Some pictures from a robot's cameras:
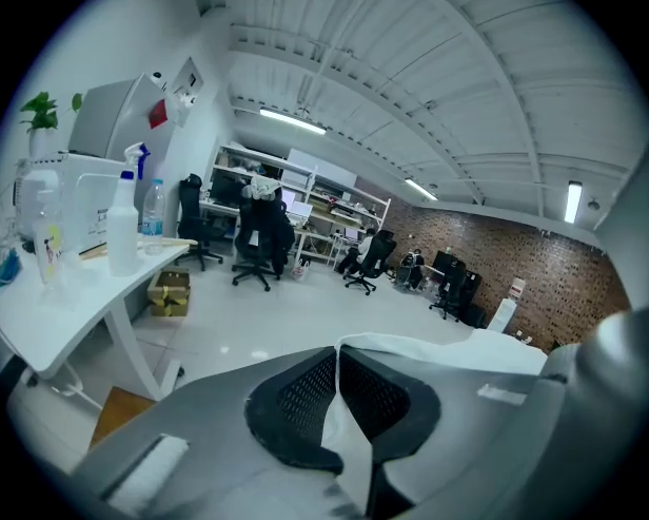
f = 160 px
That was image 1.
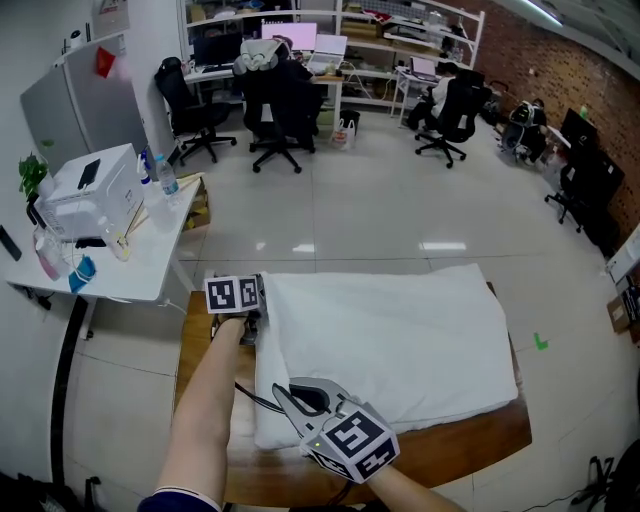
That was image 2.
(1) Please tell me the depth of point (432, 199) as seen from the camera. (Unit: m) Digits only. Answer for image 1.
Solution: 4.13
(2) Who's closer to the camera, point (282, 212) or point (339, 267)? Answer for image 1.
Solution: point (282, 212)
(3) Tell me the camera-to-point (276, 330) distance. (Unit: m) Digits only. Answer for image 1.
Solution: 1.28
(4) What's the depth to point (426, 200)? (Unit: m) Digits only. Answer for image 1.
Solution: 4.34
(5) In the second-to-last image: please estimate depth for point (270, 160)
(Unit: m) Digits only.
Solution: 2.81
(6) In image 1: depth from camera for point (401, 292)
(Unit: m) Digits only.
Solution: 3.38
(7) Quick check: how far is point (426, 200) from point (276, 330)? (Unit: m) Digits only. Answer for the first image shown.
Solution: 5.36
